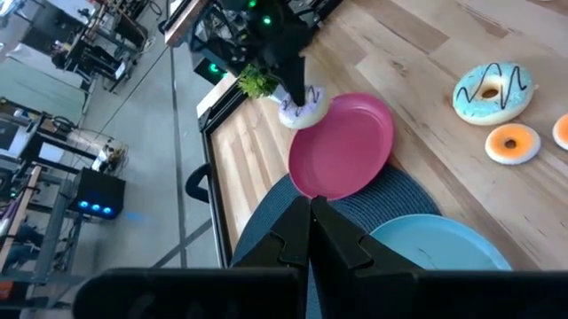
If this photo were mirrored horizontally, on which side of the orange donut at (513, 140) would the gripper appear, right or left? Right.
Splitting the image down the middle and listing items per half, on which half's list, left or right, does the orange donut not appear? Left.
